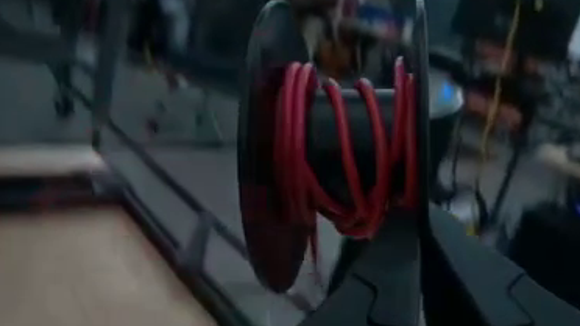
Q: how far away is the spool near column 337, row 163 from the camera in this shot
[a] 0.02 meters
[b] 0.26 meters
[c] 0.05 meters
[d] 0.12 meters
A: [d]
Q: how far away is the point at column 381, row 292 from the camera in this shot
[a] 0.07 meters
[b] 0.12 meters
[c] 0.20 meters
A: [a]
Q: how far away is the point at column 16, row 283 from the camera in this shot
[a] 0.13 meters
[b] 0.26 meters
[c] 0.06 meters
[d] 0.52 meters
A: [d]
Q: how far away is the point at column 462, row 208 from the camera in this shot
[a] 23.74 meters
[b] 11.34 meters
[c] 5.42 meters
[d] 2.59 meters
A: [d]
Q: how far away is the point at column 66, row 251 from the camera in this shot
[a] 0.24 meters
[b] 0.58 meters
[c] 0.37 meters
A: [b]
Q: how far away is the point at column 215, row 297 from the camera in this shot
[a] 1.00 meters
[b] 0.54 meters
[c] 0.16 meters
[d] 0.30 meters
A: [b]
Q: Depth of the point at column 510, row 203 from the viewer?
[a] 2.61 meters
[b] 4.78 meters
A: [a]
